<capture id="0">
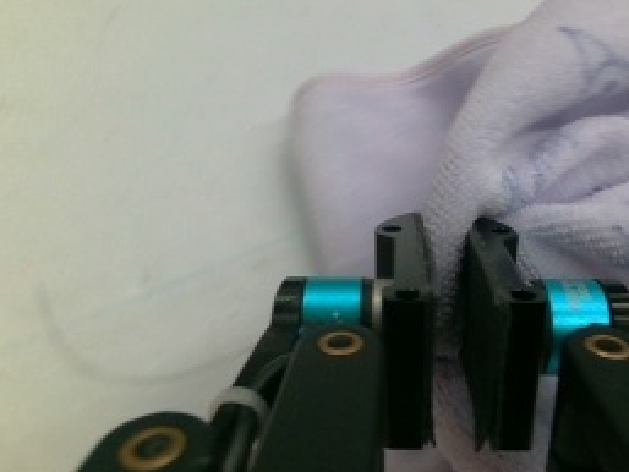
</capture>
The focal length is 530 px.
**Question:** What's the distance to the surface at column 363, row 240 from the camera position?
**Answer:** 12.3cm.

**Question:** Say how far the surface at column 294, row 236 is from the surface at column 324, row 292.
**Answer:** 5.7cm.

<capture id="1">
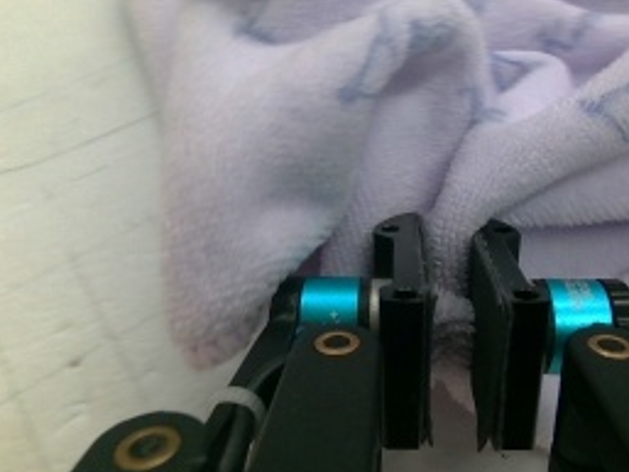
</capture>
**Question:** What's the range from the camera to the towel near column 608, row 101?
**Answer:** 9.3cm.

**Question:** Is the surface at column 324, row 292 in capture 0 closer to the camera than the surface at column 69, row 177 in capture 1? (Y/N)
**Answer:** Y.

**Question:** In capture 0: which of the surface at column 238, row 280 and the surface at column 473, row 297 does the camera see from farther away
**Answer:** The surface at column 238, row 280.

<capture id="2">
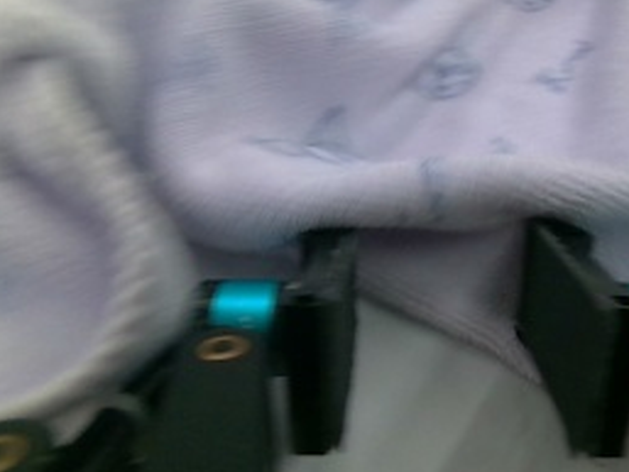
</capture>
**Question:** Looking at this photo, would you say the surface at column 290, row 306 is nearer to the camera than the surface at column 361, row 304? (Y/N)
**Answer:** Y.

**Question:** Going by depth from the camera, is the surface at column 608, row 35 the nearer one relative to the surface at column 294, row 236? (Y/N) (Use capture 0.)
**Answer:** Y.

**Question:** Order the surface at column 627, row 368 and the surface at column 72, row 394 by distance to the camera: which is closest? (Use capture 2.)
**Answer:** The surface at column 627, row 368.

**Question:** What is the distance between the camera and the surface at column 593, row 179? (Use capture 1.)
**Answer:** 9.8cm.

